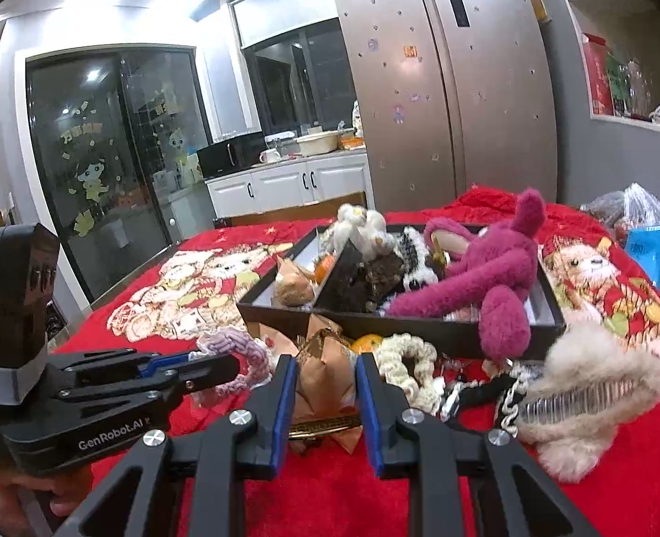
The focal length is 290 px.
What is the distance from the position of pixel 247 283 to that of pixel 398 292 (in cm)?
23.0

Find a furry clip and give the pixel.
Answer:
(588, 395)

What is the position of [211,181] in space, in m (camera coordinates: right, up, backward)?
(-0.925, 0.690, -2.059)

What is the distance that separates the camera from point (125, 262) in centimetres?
157.0

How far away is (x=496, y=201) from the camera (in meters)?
0.476

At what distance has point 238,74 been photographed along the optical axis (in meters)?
1.912

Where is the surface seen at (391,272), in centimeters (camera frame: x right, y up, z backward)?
(6.4, -0.4, -29.6)

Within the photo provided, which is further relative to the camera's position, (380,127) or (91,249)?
(91,249)

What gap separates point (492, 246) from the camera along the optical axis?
0.234 meters

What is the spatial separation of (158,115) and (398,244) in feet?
7.352

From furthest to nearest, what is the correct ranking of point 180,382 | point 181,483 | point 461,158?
point 461,158, point 180,382, point 181,483

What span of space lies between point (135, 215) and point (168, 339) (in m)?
1.790

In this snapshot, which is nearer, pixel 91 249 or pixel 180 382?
pixel 180 382

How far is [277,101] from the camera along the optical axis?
82.96 inches

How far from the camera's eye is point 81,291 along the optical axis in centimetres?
116.5

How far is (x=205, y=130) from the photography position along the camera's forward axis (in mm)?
2183

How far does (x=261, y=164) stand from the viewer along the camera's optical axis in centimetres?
190.2

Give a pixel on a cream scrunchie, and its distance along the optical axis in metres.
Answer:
(398, 364), 0.180 metres

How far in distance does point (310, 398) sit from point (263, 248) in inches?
17.26

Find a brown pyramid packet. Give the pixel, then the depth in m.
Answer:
(324, 381), 0.108 m
